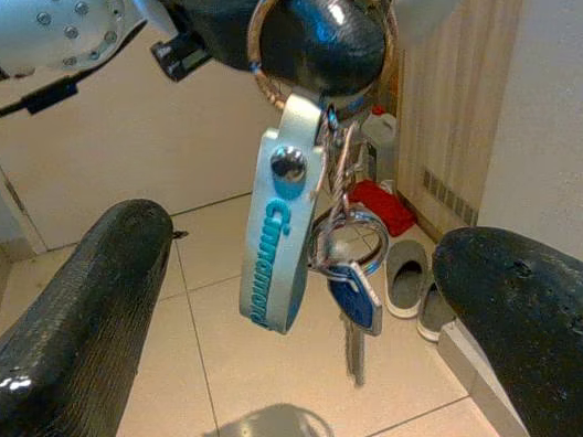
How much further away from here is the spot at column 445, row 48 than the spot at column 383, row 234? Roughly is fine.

About 78 centimeters.

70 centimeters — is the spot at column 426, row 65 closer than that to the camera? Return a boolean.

False

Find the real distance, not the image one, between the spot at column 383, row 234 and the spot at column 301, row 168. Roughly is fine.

About 4 centimeters.

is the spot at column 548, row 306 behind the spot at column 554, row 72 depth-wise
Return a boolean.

False

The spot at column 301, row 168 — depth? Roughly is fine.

About 10 centimeters.

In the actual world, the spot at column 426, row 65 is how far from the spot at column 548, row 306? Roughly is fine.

About 99 centimeters.

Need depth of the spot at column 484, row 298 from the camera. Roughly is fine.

About 9 centimeters.

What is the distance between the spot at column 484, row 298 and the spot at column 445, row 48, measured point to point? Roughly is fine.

About 93 centimeters.

